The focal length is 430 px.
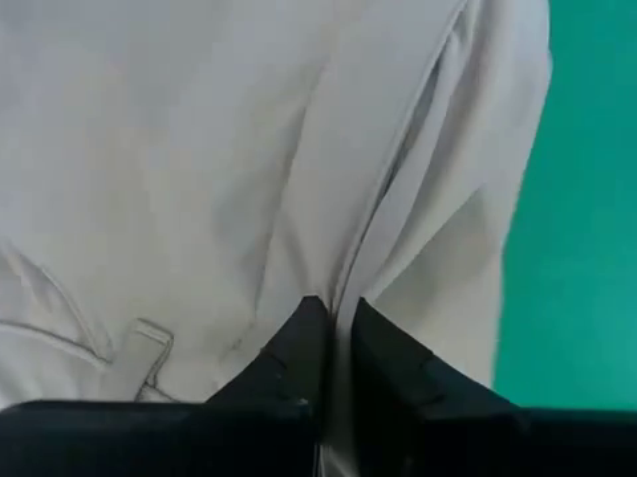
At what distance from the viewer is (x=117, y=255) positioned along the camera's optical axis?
16.3cm

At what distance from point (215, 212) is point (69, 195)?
6.1 cm

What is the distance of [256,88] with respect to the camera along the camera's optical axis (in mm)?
154

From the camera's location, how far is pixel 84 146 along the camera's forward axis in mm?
161

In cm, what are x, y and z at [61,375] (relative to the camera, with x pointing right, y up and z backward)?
(-10.4, -5.6, -16.4)

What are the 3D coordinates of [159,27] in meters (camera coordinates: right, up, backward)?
(-0.058, 0.078, -0.153)

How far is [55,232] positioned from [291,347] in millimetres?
135

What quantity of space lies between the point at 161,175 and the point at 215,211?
0.03 m

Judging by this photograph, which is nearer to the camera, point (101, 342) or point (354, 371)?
point (354, 371)

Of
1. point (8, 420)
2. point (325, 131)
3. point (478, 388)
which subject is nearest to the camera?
point (8, 420)

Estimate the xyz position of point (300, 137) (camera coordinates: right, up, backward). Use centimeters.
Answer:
(-0.7, 3.6, -15.2)

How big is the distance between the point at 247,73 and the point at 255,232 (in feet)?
0.19

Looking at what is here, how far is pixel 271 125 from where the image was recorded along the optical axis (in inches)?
6.12

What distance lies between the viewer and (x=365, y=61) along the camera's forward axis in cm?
14.7

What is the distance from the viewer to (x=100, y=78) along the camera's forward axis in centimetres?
15.7

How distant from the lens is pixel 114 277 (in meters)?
0.16

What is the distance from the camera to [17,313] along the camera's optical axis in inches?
6.53

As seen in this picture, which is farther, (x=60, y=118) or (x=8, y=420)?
(x=60, y=118)

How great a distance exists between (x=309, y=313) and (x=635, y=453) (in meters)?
0.06

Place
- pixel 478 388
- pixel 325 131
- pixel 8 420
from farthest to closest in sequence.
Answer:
pixel 325 131
pixel 478 388
pixel 8 420

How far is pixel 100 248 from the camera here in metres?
0.16

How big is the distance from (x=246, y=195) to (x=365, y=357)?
0.313 ft

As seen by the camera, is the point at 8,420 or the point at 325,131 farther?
the point at 325,131
